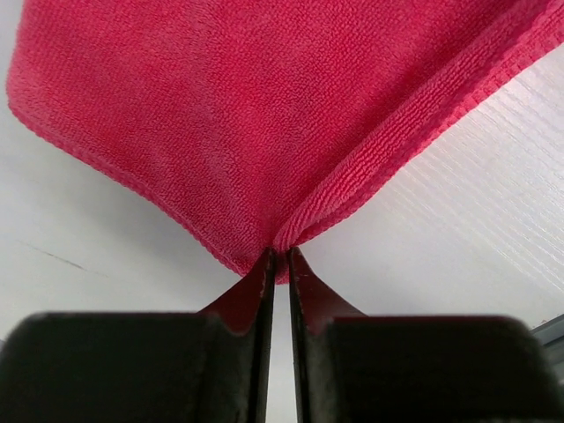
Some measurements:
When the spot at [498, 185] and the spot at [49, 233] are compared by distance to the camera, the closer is the spot at [498, 185].
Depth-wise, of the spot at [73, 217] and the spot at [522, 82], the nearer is the spot at [522, 82].
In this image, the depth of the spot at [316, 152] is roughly 12.3cm.
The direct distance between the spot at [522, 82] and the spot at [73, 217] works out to 20.7cm.
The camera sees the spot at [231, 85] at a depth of 11.7cm.
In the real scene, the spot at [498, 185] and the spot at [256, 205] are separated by 9.5cm, point to point.
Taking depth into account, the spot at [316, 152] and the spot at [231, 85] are 3.8cm apart.
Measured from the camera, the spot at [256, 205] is 13.5cm away.
